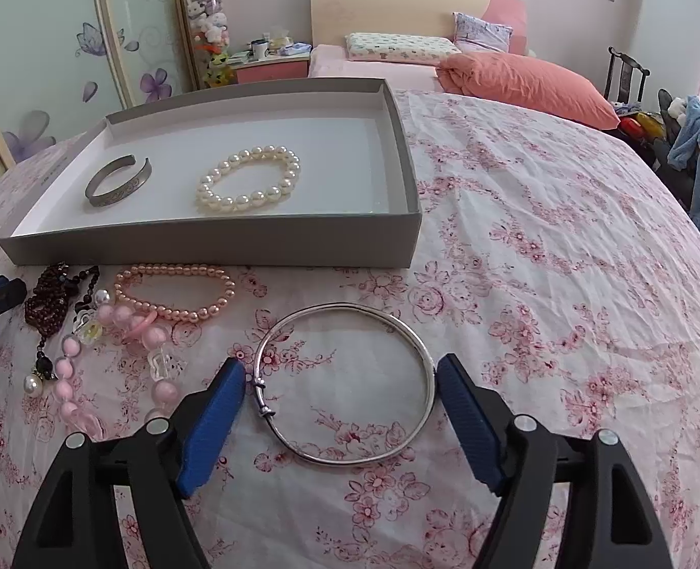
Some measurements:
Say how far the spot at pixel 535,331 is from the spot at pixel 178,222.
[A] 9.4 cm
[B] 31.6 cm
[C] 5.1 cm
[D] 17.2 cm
[D]
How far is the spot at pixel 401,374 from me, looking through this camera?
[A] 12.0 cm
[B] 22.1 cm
[A]
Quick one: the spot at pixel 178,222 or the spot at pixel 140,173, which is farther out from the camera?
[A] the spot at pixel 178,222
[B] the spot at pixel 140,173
[B]
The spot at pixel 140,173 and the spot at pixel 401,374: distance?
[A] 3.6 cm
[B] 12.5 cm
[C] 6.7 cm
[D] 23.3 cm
[D]
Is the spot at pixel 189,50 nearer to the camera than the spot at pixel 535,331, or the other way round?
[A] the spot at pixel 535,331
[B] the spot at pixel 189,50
[A]
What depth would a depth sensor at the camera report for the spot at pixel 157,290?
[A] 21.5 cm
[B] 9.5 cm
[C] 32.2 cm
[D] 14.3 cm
[D]
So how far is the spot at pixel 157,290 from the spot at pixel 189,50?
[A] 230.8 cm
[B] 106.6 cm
[A]
